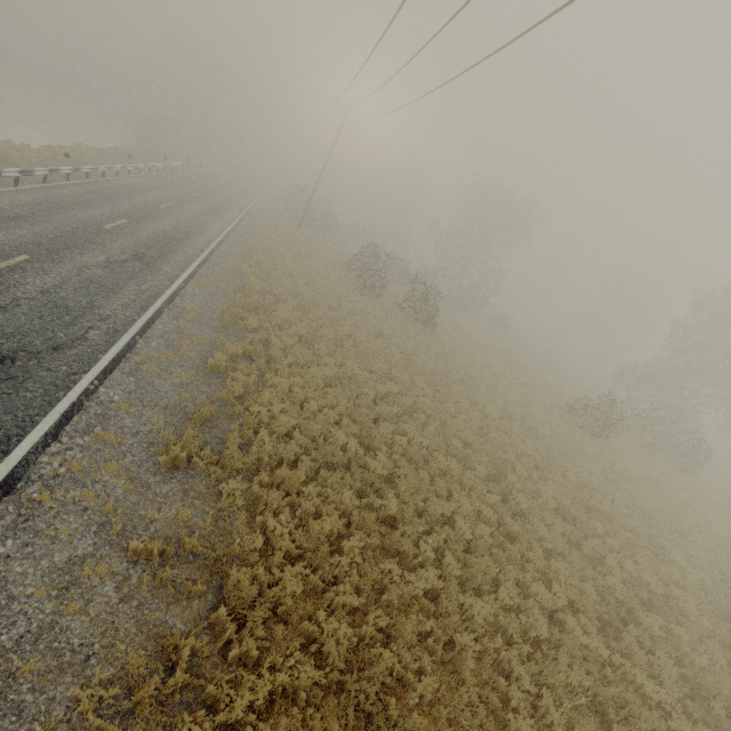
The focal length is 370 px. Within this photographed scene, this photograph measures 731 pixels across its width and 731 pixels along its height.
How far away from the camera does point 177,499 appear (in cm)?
684

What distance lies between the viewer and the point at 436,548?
8.88 m

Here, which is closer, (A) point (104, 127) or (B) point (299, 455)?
(B) point (299, 455)

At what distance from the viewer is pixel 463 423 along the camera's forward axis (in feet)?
49.4

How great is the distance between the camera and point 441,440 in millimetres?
13406

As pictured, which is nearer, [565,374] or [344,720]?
[344,720]

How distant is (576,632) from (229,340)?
12.4 meters

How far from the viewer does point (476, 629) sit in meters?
7.23

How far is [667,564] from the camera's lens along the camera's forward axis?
495 inches

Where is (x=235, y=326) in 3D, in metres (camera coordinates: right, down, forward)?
(-4.91, -1.49, 13.84)

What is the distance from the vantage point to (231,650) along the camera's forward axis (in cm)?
525

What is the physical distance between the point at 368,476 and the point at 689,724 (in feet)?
25.7

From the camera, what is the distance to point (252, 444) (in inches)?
345

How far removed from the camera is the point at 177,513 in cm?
662

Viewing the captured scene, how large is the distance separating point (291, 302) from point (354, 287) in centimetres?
1018

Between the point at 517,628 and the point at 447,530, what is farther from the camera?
the point at 447,530

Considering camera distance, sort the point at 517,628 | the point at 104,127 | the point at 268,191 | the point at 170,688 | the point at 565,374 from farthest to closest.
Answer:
the point at 268,191 > the point at 104,127 > the point at 565,374 > the point at 517,628 > the point at 170,688

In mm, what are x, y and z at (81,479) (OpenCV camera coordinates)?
(-4941, 1979, 6363)

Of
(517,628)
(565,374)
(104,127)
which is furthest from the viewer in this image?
(104,127)

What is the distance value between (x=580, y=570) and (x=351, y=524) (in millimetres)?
7607
